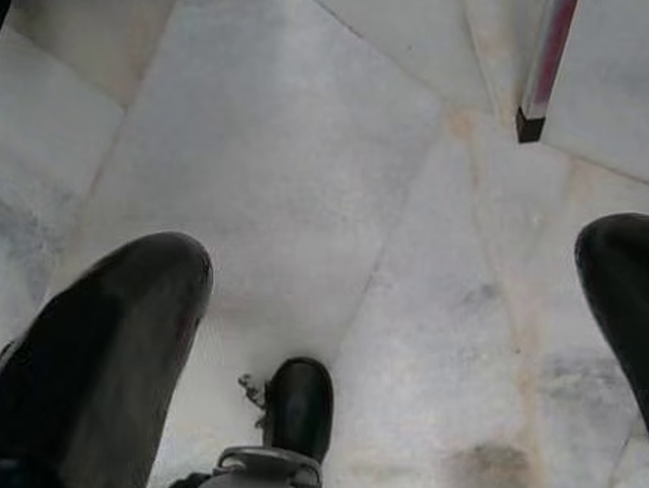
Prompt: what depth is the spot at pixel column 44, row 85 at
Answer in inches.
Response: about 26.4 inches

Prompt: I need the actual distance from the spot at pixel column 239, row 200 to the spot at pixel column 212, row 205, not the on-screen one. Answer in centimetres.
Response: about 3.0 centimetres

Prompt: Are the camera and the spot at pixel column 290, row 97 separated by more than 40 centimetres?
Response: yes

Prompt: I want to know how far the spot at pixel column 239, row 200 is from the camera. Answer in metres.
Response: about 0.662 metres

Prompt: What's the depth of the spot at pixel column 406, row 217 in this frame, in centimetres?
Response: about 65.4 centimetres

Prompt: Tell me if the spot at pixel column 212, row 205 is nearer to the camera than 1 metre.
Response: yes

